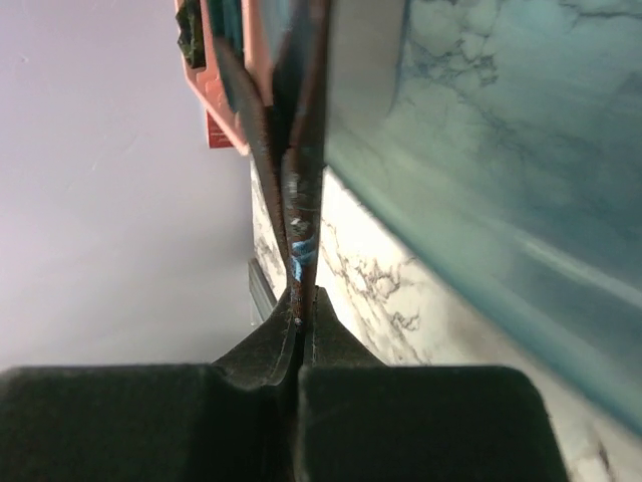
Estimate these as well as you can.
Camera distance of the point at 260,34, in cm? I'd estimate 16.1 centimeters.
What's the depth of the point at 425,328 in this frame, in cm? It's about 22.8 centimeters away.
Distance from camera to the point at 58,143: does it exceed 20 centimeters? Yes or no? Yes.
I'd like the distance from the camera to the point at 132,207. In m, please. It's roughly 0.587 meters from the lens.
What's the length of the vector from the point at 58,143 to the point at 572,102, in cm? I get 57.9 centimeters.
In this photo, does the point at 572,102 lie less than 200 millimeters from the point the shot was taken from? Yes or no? Yes.
